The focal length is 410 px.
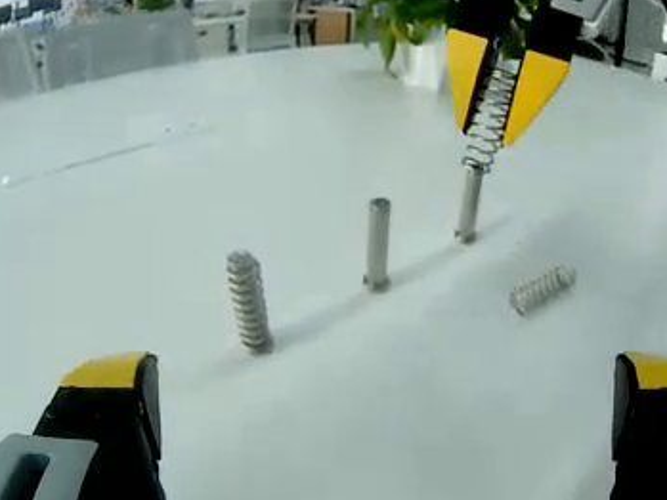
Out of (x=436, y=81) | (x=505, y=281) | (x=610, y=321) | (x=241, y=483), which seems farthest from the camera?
(x=436, y=81)

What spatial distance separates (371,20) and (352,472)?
76.9 centimetres

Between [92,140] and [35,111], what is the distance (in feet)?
1.159

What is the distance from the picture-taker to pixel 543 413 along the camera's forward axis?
0.165m

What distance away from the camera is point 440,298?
0.239m

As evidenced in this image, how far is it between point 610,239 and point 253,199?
1.005ft

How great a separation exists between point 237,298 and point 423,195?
21.5 centimetres

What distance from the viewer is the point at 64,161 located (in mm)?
419

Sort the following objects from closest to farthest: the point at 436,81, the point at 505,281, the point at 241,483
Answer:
the point at 241,483 < the point at 505,281 < the point at 436,81

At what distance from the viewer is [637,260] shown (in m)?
0.253

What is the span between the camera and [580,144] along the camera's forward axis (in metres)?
0.467

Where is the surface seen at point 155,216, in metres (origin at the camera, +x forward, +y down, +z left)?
(0.319, -0.024, 0.151)

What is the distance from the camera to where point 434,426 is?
0.168m

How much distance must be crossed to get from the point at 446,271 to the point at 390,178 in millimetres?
142

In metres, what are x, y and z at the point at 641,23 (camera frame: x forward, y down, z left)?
(3.694, -2.966, -4.210)

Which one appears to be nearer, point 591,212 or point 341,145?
point 591,212

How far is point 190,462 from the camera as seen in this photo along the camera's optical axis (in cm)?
15.3

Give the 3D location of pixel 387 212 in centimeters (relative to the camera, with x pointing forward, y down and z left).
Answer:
(21.7, -2.0, -2.9)

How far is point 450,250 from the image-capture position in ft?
0.912

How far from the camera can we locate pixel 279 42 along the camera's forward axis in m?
2.882

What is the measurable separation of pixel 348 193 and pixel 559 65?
0.748 ft

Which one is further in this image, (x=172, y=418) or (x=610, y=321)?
(x=610, y=321)
